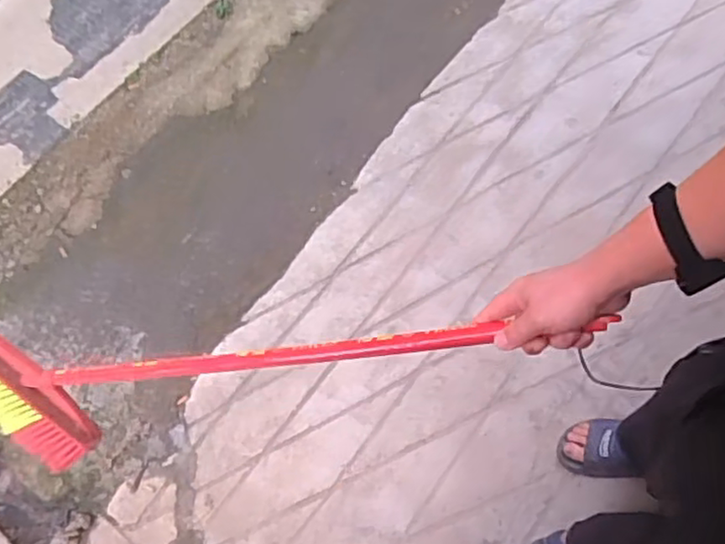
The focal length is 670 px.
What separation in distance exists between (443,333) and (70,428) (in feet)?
2.167

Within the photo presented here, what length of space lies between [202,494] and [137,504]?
0.173 m

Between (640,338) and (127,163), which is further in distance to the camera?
(127,163)

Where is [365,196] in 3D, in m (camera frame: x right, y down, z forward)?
(0.010, -0.215, 1.936)

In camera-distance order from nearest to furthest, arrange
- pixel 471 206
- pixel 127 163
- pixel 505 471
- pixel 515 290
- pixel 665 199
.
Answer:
pixel 665 199 < pixel 515 290 < pixel 505 471 < pixel 471 206 < pixel 127 163

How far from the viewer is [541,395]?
1454 mm

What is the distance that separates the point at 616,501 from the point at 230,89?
1.645 m

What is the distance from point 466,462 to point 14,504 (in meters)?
1.099

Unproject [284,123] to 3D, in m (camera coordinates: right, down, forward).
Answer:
(-0.235, -0.447, 2.067)

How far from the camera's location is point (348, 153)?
2.023 m

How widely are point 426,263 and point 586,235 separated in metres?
0.408

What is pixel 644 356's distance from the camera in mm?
1501

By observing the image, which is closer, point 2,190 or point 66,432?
point 66,432

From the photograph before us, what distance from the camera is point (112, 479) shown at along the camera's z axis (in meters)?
1.607

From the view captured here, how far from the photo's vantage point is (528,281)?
63.4 centimetres

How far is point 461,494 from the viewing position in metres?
1.388

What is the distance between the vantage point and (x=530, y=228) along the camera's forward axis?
1728 millimetres

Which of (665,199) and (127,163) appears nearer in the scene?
(665,199)

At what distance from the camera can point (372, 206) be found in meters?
1.907

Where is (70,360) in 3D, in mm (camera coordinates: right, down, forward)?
(-775, 237, 1770)

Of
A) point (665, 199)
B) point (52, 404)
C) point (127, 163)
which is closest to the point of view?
point (665, 199)

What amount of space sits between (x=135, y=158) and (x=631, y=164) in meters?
1.428

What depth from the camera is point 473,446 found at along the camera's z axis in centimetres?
144.0
